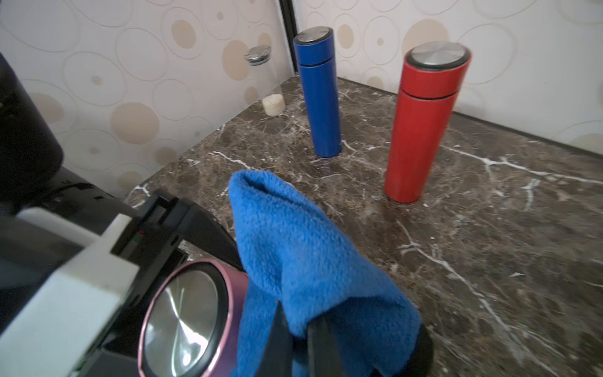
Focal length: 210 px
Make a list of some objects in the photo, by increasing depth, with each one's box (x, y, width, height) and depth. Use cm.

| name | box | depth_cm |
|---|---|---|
| red thermos bottle | [385, 41, 86, 162] | 21.1 |
| blue thermos bottle | [294, 26, 47, 131] | 31.2 |
| glass jar | [245, 45, 40, 71] | 56.1 |

